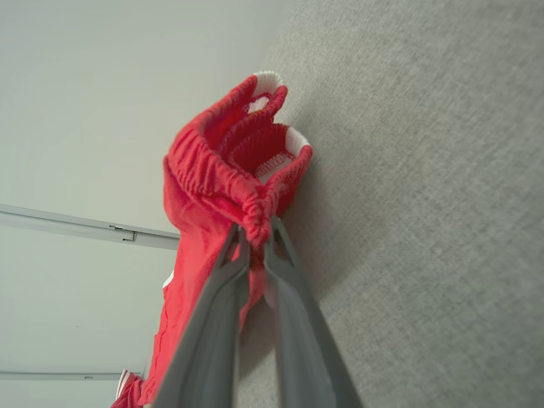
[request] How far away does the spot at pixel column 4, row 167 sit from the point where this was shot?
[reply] Around 53.1 cm.
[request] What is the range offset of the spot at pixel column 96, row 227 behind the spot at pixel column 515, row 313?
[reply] It's 62.1 cm farther away.
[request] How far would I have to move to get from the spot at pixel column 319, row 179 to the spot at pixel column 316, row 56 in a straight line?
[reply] Around 7.9 cm.
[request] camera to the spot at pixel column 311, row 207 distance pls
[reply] That's 13.7 cm.
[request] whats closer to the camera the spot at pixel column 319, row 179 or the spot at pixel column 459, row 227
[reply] The spot at pixel column 459, row 227 sits closer.
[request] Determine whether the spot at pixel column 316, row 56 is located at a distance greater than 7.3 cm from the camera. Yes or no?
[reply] Yes
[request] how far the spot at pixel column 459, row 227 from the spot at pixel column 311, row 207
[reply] About 6.6 cm.
